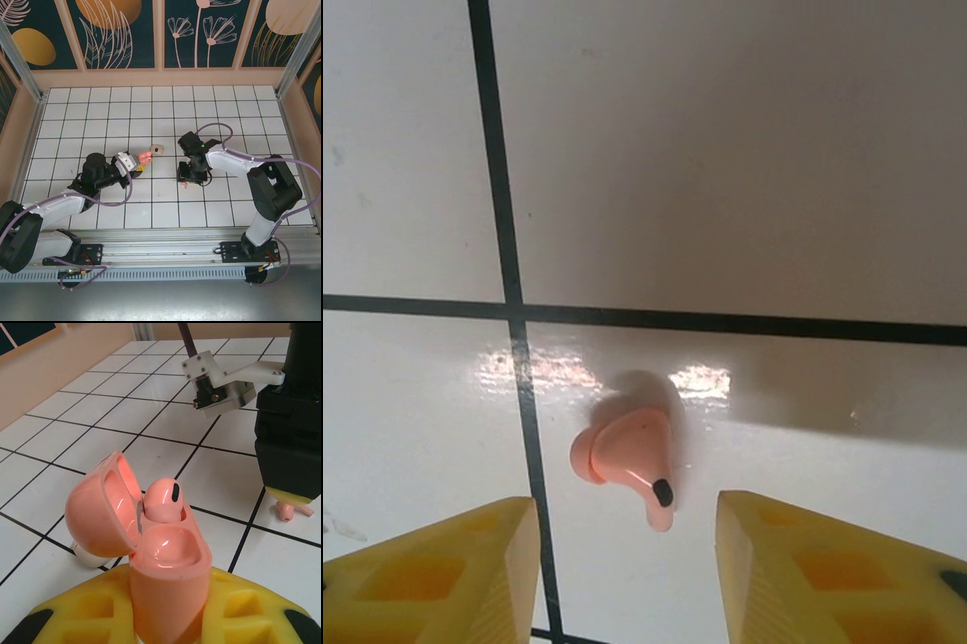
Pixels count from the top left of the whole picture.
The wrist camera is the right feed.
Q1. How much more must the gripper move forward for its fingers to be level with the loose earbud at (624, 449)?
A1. The loose earbud at (624, 449) is 15 mm ahead.

